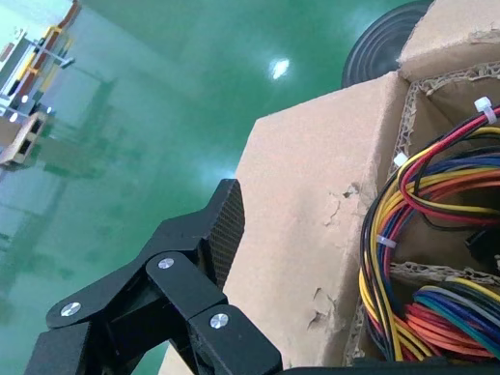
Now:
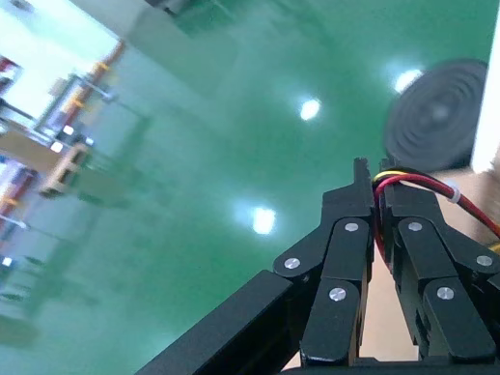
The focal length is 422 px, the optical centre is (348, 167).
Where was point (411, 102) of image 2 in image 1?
[368, 48]
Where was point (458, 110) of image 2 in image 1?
hidden
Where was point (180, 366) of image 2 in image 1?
on the gripper
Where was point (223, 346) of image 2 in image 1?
on the gripper
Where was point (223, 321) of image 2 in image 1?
on the gripper
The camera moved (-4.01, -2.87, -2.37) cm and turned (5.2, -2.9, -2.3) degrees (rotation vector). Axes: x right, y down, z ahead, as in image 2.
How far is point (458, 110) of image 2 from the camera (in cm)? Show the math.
Match in image 1: hidden, so can't triangulate
Depth by eye: about 92.0 cm
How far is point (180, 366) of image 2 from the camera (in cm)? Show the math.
Match in image 1: it moves with the camera, so can't triangulate
Depth by eye: about 7.6 cm
